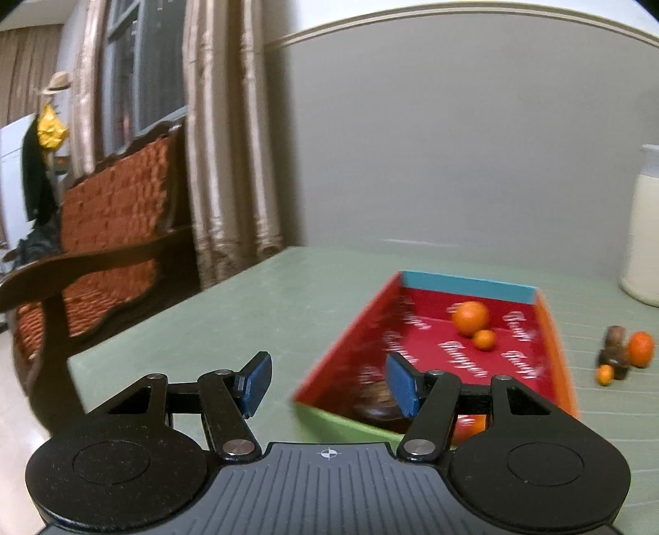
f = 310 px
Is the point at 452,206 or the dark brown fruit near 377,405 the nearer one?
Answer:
the dark brown fruit near 377,405
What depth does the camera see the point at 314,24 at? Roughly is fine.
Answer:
55 centimetres
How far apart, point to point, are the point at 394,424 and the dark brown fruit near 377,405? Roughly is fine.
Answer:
2 centimetres
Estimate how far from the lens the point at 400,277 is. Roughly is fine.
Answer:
35 centimetres
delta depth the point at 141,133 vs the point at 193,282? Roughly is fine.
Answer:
36 centimetres
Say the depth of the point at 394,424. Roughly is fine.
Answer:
19 centimetres
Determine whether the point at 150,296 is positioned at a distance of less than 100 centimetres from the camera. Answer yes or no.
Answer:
yes
